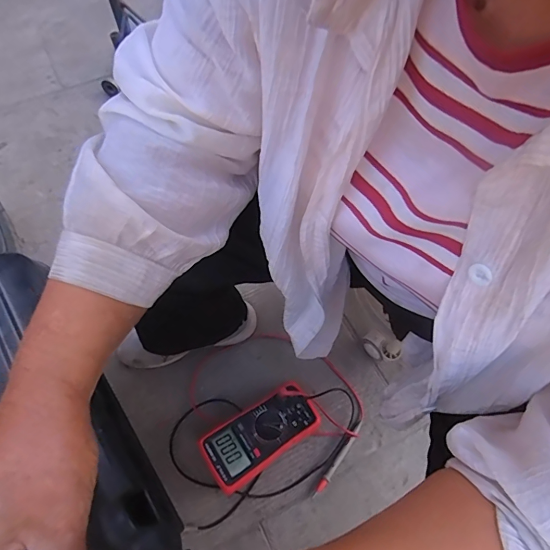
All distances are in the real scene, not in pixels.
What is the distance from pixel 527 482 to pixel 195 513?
2.028 feet

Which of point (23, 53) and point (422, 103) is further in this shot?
point (23, 53)

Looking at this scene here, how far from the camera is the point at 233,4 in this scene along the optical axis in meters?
0.224

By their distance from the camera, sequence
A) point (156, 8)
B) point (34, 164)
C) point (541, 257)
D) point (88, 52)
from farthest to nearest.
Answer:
point (156, 8) → point (88, 52) → point (34, 164) → point (541, 257)

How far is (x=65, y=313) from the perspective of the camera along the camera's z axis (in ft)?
0.784

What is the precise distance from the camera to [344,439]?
0.721 m

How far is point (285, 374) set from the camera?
0.791m

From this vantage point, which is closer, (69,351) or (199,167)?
(69,351)

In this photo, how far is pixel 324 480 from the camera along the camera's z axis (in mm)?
689

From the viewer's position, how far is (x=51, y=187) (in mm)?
1050

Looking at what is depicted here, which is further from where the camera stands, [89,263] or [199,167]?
[199,167]

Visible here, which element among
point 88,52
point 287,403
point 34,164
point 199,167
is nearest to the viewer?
point 199,167

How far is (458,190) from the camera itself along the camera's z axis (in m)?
0.207

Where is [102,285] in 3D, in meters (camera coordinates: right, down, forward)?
(-0.106, 0.007, 0.255)

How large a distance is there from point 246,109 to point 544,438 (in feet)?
0.816

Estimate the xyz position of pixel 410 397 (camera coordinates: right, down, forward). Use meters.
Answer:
(0.114, 0.103, 0.349)

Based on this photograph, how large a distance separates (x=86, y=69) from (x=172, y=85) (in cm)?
131.7

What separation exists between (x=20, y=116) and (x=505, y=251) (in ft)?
4.520

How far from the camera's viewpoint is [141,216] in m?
0.259

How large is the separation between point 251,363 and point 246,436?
151mm

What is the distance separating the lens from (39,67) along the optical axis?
135.4 centimetres

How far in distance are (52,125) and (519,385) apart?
130.8 cm

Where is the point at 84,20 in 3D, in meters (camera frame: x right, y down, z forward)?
(-0.683, -0.912, 1.483)
